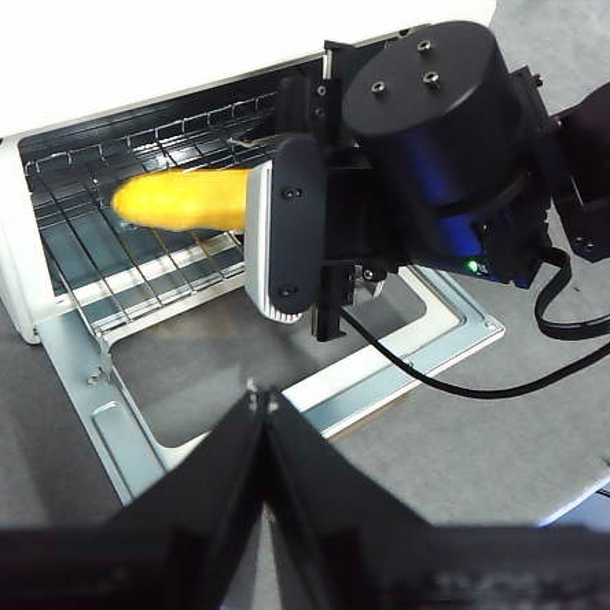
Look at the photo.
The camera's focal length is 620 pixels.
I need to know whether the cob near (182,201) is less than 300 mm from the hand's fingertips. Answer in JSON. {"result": true}
